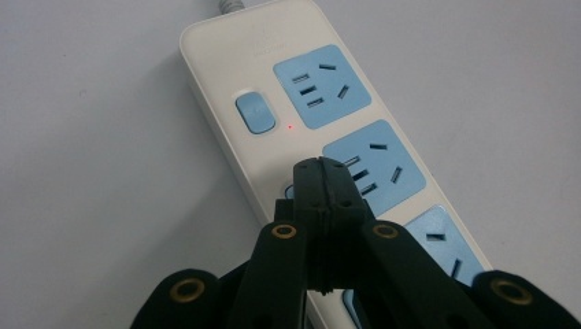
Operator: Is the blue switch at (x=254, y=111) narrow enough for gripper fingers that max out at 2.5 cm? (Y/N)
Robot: Y
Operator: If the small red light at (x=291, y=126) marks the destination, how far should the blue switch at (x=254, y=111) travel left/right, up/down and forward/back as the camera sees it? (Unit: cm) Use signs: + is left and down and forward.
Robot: -1.5, 0.6, 0.1
